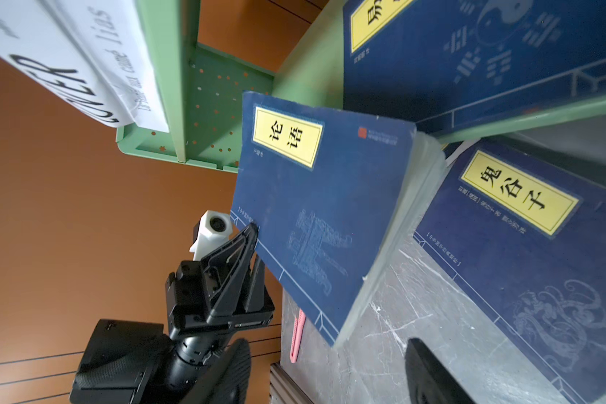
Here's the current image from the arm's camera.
How far is the navy book at pixel (x=565, y=259) from where the picture was taken?
Roughly 179 millimeters
teleop check: sideways distance from claw to the yellow title label at pixel (x=543, y=205)?
174 millimeters to the right
In the approach direction, what's the distance between the fingertips and the yellow title label at pixel (x=543, y=205)?
Roughly 111 millimeters
